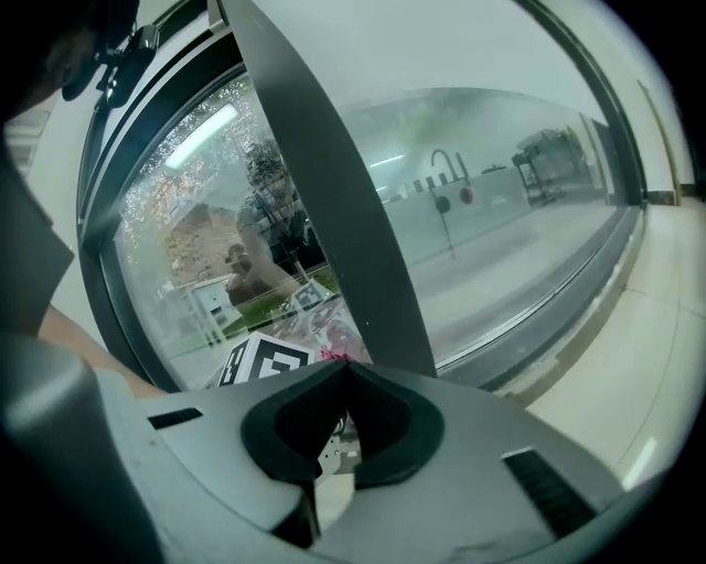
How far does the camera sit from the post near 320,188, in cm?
About 11.9 centimeters.
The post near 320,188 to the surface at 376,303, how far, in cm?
About 10.5 centimeters.
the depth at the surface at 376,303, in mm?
I'd say 141 millimeters.
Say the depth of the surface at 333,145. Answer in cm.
It's 11.1 centimeters away.
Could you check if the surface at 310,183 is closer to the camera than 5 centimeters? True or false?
False
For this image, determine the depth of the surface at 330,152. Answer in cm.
I'd say 11.2 centimeters.
